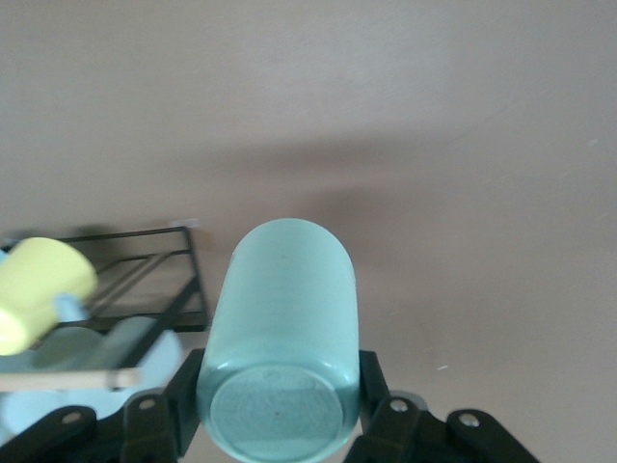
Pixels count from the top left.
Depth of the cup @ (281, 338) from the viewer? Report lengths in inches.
4.7 inches
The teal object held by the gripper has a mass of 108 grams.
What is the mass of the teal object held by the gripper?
108 grams
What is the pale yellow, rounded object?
A cup
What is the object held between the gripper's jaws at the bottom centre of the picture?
It is a light teal cup.
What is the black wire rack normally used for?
Holding dishes
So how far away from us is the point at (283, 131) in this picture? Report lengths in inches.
15.0 inches
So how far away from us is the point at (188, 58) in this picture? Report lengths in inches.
14.3 inches
